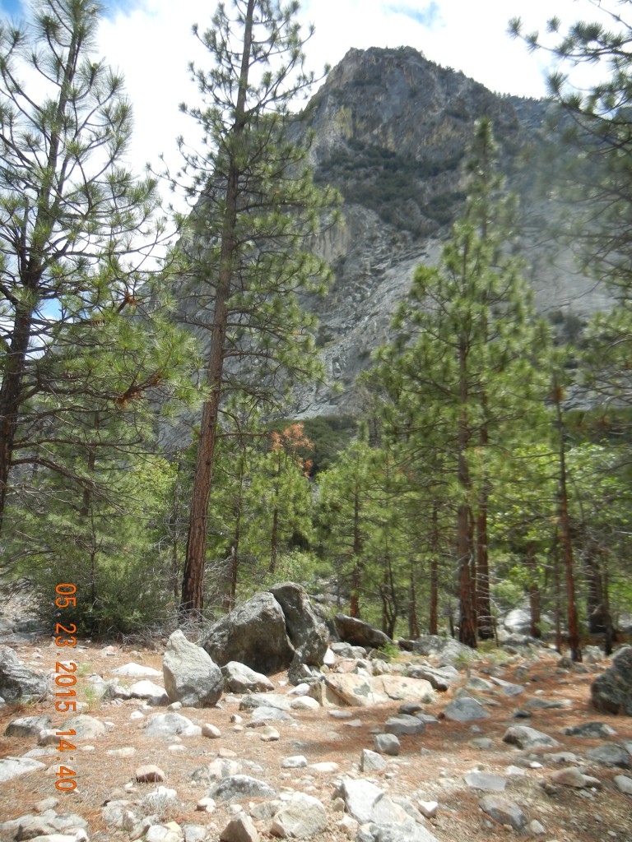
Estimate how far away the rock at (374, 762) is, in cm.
548.2
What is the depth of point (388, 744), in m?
5.880
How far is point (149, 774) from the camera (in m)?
4.947
